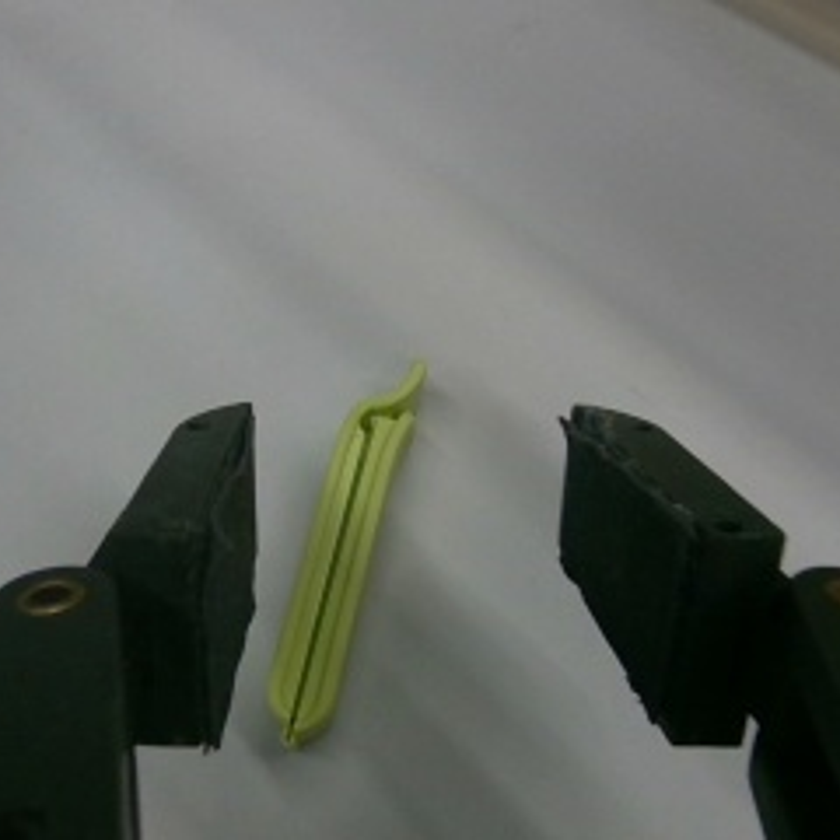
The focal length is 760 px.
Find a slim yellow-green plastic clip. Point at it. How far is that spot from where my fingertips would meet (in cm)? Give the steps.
Where the fingertips would meet: at (409, 463), depth ~ 11.2 cm
Slim yellow-green plastic clip: at (344, 554), depth ~ 12.1 cm
Forward = object depth - fingertip depth = 12.1 - 11.2 = 0.9 cm
Right of the fingertips ~ -0.9 cm
Down from the fingertips ~ 1.5 cm
Straight-line distance = sqrt(forward**2 + right**2 + down**2) = sqrt(0.9**2 + (-0.9)**2 + 1.5**2) = 2.0 cm
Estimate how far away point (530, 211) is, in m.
0.170
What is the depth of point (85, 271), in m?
0.160
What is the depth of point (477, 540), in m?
0.134
